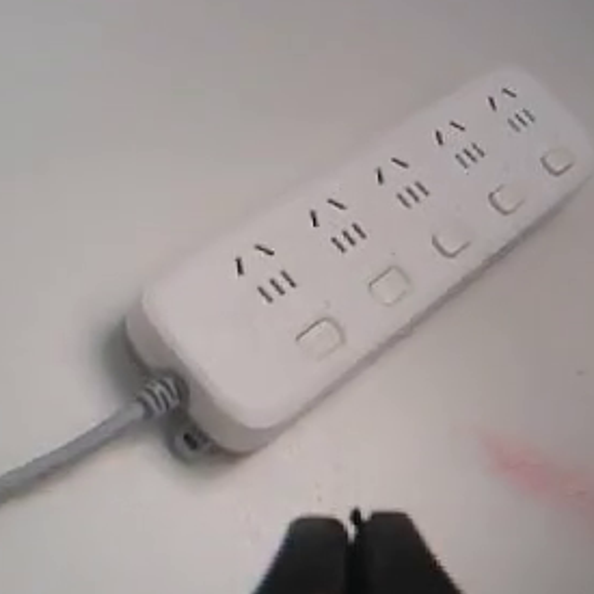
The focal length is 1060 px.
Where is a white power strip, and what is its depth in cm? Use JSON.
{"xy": [359, 260], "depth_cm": 42.7}
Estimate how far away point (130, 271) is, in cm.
40.9
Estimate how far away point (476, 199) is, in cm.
47.3
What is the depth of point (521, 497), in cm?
44.0
